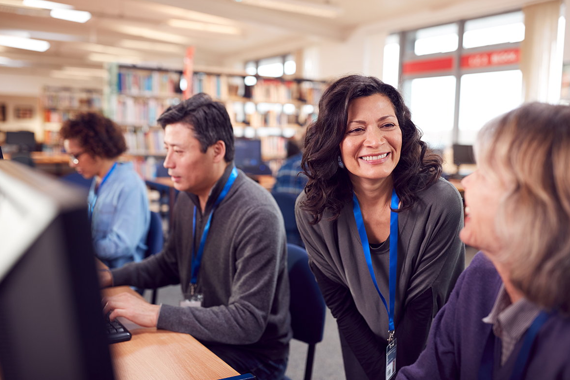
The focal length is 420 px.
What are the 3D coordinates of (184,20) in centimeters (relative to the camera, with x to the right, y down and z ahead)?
(-190, -319, 793)

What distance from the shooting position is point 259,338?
1.33m

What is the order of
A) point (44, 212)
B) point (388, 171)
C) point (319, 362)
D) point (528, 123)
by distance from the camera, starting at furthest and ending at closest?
1. point (319, 362)
2. point (388, 171)
3. point (528, 123)
4. point (44, 212)

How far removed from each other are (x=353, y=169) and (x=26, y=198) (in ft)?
3.52

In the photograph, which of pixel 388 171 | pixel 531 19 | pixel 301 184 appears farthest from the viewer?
pixel 531 19

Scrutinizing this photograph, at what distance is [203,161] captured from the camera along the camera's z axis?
5.08 feet

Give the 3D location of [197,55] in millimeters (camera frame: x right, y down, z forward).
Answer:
(-2416, -3732, 11668)

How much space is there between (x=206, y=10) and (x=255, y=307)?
22.3 feet

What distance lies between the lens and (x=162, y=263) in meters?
1.72

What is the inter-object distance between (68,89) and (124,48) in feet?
8.72

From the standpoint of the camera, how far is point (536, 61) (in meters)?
6.01

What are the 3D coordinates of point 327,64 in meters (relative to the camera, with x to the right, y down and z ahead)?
(0.92, -2.73, 9.16)

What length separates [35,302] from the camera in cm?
35

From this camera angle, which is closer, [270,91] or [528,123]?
[528,123]

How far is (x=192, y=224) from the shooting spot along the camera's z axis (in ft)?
5.34

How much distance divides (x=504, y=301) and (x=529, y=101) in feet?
1.19

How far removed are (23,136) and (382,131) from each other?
1140 centimetres

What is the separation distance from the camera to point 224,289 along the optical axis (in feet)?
4.79

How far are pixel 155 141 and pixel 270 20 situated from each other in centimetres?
340

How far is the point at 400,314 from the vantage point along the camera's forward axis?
4.55ft

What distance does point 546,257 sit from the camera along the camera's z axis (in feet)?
1.97

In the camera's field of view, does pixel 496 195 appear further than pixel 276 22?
No

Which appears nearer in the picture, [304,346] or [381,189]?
[381,189]
